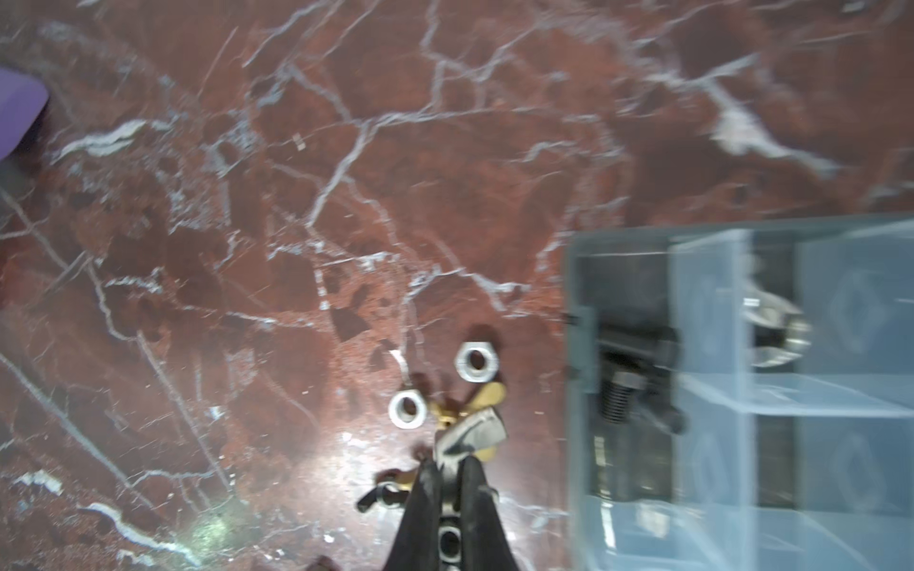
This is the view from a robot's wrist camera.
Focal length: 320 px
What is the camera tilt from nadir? Around 8°.
